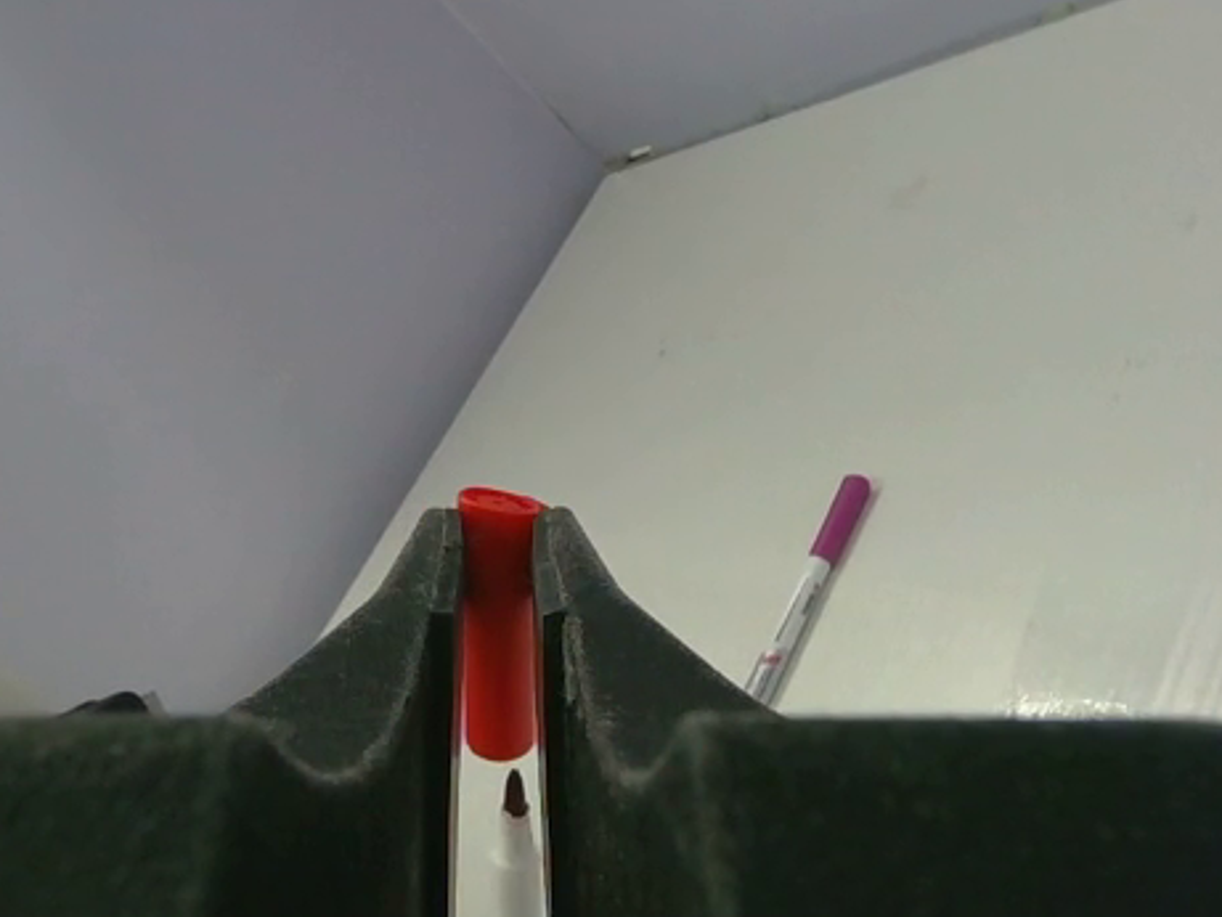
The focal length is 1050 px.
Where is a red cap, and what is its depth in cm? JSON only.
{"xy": [499, 523], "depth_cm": 14.7}
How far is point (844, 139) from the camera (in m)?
0.665
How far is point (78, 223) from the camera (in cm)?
73.5
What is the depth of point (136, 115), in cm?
75.5
